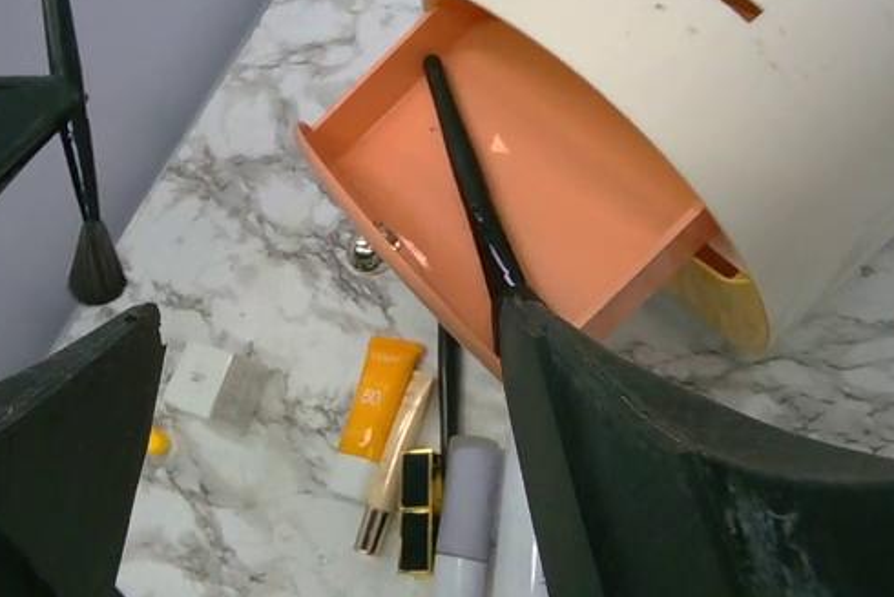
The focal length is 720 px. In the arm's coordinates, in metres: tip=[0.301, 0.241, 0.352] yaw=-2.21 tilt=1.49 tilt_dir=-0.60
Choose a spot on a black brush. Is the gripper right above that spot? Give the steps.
Black brush: at (97, 283)
Where the gripper would land: (660, 564)
Gap right in the image ≈ -0.133 m
Gap up in the image ≈ 0.070 m
Image right, in the arm's axes = (cos(yaw), sin(yaw)) = (cos(-2.21), sin(-2.21)) = (-0.597, -0.803)
Image up, in the arm's axes = (-sin(yaw), cos(yaw)) = (0.803, -0.597)
Move = gap right × image right + gap up × image up = -0.133 × (-0.597, -0.803) + 0.070 × (0.803, -0.597) = (0.136, 0.065) m
New position = tip + move = (0.301, 0.241) + (0.136, 0.065) = (0.437, 0.306) m
Length of the move = √(0.136² + 0.065²) = 0.151 m
Lined up (within 0.02 m)? 0.151 ≥ 0.02, so no
